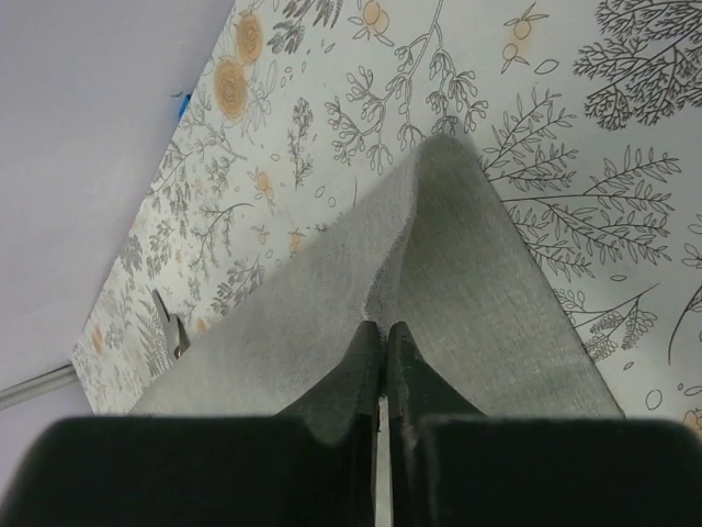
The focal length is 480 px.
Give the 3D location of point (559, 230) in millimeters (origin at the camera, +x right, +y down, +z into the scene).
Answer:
(84, -13, 184)

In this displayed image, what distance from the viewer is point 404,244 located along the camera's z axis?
0.765ft

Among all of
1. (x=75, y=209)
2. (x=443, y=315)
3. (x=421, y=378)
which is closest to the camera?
(x=421, y=378)

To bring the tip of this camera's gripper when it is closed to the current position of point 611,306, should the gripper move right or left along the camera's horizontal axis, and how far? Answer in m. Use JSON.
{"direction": "right", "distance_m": 0.090}

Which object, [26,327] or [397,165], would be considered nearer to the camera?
[397,165]

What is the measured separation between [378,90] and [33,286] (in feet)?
1.677

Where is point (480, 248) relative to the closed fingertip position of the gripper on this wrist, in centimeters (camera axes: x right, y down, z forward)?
(4.8, -2.7, 6.2)

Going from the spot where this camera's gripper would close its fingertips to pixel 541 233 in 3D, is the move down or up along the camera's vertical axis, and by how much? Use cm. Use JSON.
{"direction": "up", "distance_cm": 3.2}

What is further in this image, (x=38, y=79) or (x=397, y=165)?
(x=38, y=79)

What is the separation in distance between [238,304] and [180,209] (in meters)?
0.108

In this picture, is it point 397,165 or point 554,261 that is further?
point 397,165

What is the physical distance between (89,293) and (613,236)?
678 mm

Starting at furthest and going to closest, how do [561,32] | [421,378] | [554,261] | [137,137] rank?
[137,137] > [554,261] > [561,32] > [421,378]

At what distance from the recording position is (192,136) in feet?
1.240

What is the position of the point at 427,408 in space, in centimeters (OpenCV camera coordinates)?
(1.3, 2.4, 7.7)

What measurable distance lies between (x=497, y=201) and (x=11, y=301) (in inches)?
23.30

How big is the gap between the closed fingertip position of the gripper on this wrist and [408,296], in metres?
0.101

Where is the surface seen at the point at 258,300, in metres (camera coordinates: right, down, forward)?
(-0.067, 0.027, 0.356)

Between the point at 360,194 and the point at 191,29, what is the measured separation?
16.6cm

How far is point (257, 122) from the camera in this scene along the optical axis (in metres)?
0.312

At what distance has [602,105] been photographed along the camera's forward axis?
0.527ft

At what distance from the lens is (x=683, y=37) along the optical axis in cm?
13.9

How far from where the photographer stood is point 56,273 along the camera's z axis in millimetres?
560

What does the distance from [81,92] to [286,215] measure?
15.6cm

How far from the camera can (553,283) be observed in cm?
19.1

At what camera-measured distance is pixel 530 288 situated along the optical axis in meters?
0.198

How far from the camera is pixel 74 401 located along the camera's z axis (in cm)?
98.6
